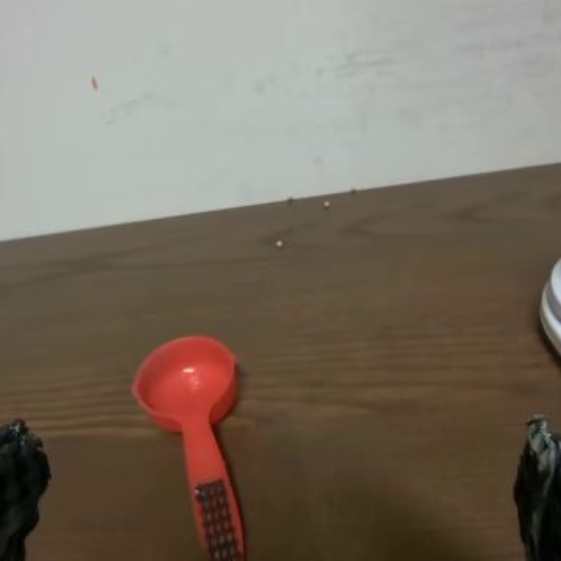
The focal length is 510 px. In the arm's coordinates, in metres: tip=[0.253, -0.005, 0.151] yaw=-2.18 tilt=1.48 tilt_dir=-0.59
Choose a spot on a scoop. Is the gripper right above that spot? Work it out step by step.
Scoop: pixel (184, 379)
Spot straight below the gripper: below the picture
Error right in the picture: about -0.090 m
Error up in the picture: about 0.192 m
Picture right, in the arm's axes = (cos(yaw), sin(yaw)) = (cos(-2.18), sin(-2.18)) = (-0.572, -0.820)
Picture up, in the arm's axes = (-sin(yaw), cos(yaw)) = (0.820, -0.572)
Move = error right * picture right + error up * picture up = -0.090 * (-0.572, -0.820) + 0.192 * (0.820, -0.572) = (0.209, -0.036) m
Goal = tip + move = (0.253, -0.005) + (0.209, -0.036) = (0.462, -0.041) m
Distance to move = sqrt(0.209^2 + (-0.036)^2) = 0.212 m
Lined up (within 0.02 m)? 0.212 >= 0.02, so no
